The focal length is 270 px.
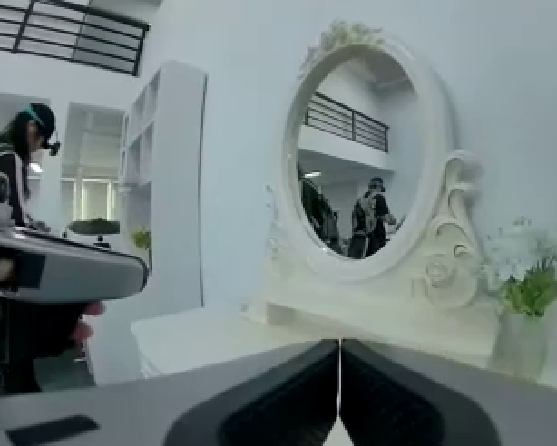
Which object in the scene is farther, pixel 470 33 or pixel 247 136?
pixel 247 136

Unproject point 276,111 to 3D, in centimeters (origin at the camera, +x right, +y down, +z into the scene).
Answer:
(-1.6, -40.0, 94.9)

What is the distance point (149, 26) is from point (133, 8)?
0.552 m

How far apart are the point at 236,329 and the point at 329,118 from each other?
0.664 metres

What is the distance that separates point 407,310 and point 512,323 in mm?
218

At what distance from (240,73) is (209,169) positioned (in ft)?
1.599

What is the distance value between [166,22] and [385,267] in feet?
10.918

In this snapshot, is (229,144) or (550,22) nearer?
(550,22)

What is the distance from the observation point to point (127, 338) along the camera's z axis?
1293mm

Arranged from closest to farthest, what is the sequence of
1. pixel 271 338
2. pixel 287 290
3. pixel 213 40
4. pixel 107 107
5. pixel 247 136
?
pixel 271 338
pixel 287 290
pixel 247 136
pixel 213 40
pixel 107 107

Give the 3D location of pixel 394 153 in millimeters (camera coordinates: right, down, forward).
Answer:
(277, -169, 608)

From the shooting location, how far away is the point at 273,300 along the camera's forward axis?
738mm

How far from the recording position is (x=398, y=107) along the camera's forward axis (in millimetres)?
589

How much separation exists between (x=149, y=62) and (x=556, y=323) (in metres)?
3.853

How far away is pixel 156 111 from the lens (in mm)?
1326

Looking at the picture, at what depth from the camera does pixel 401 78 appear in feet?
1.875

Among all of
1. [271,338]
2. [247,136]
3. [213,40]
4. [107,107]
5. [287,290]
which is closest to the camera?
[271,338]

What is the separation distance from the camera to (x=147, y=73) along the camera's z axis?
2861mm

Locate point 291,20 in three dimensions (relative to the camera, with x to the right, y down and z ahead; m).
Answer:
(0.019, -0.763, 0.892)

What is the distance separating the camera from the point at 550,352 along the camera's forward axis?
1.100ft

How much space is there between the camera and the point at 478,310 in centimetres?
42.5

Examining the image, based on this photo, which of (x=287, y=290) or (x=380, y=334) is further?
(x=287, y=290)

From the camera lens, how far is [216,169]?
131.1 cm
